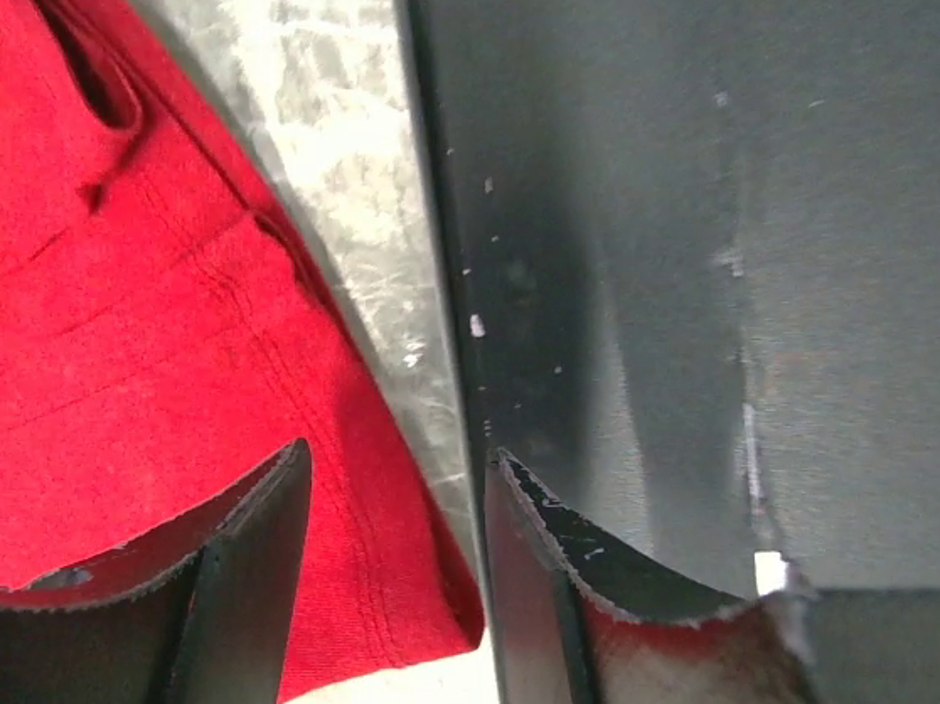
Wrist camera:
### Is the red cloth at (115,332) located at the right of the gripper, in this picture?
no

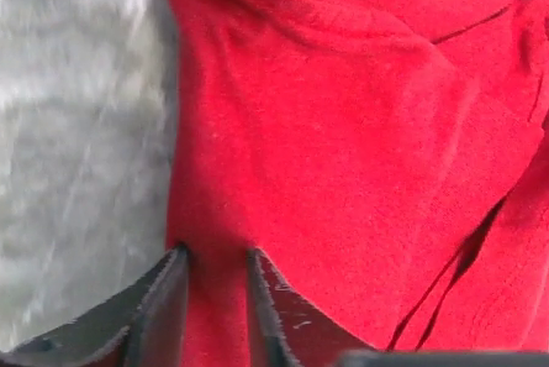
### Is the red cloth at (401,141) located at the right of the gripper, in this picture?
yes

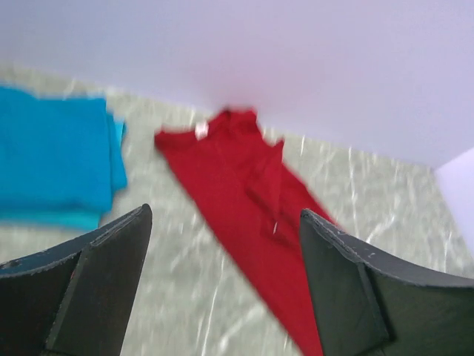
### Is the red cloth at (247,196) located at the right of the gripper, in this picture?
yes

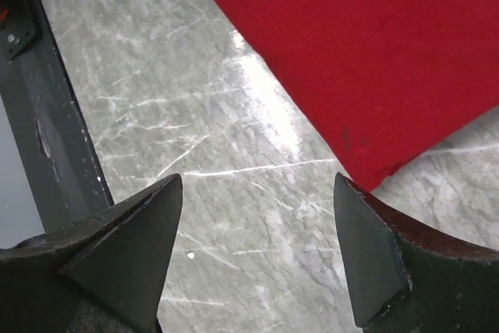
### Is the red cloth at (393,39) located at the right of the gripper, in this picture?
yes

